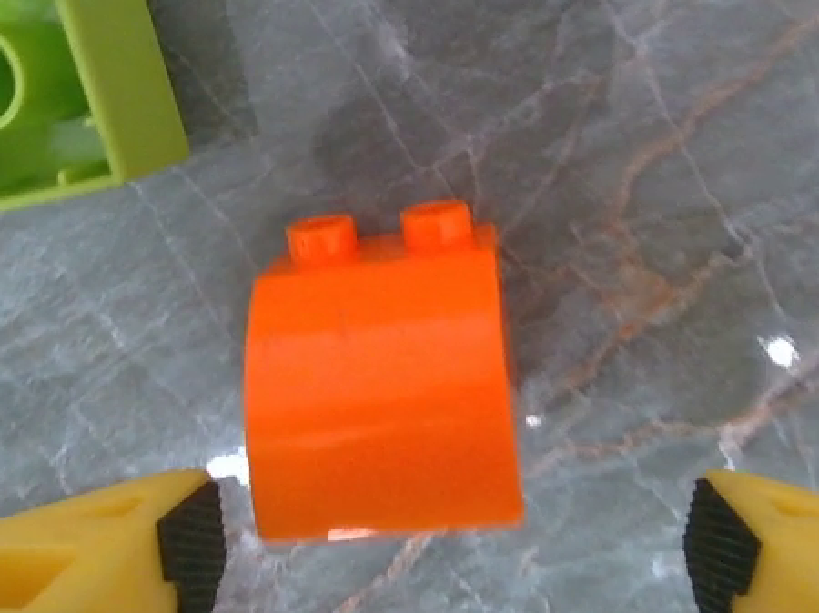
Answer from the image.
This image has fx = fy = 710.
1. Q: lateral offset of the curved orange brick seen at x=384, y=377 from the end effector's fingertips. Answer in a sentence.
It's 0.3 in left.
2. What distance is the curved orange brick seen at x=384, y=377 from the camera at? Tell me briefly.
Looks like 3.2 in.
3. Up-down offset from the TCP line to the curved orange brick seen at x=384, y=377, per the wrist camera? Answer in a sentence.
You need 0.8 in up.
